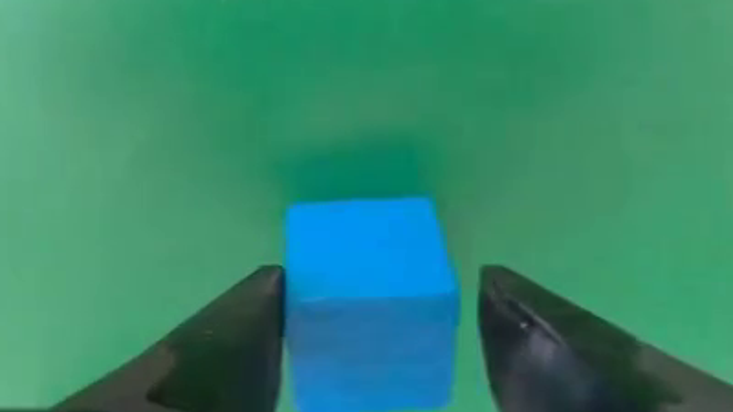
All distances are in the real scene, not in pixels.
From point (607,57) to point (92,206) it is 10.8 cm.
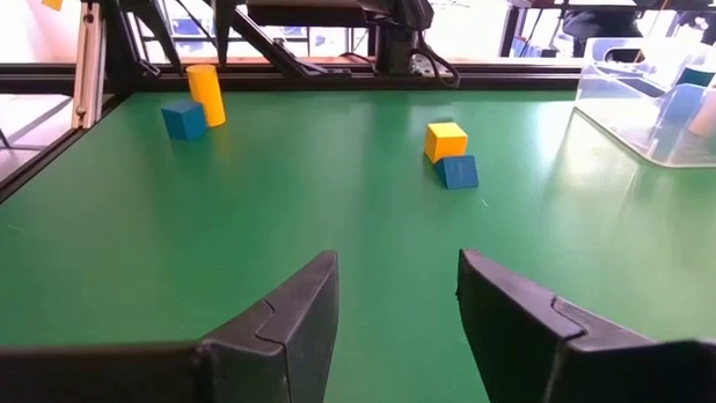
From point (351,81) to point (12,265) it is 40.2 cm.
